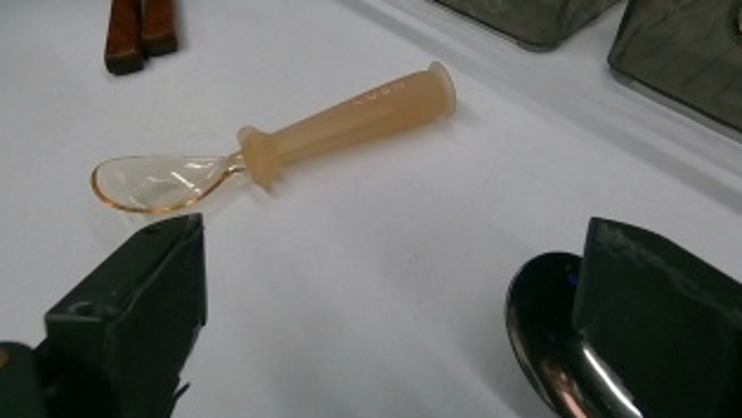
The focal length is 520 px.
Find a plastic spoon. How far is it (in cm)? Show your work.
Position in the image: (157, 183)
Endpoints: (101, 199), (452, 95)
Apparent size = sqrt((452 - 101)^2 + (199 - 95)^2) = 366 px
True size ≈ 13.3 cm
Depth = focal length * true size / apparent size = 520 * 13.3 / 366 = 18.9 cm
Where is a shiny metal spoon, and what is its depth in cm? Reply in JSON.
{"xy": [577, 388], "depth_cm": 11.3}
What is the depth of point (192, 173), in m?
0.188
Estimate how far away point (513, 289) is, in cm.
12.7
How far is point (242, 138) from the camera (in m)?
0.184
